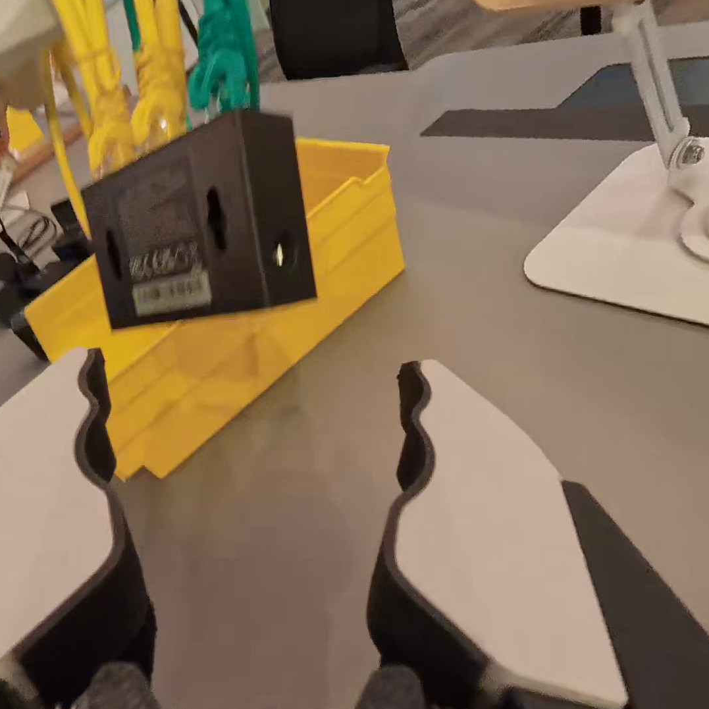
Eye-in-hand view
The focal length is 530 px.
Input: I wonder if the grey table @ 592,392 is further away from the camera than the switch @ 191,210.
Output: yes
Input: I'd like the distance from the camera to the yellow bin @ 341,231.
Output: 15.6in
Input: Is pixel 305,262 nearer than 4in to the camera or not?
Output: no
Input: Next, the distance between the grey table @ 592,392 and the switch @ 191,210.
Output: 10.0in
Input: distance from camera to pixel 177,116?
Output: 6.5in
Input: Which is closest to the camera between pixel 162,183 and pixel 218,426?
Output: pixel 162,183
Input: Estimate the camera's range to pixel 605,203.
Output: 17.0in
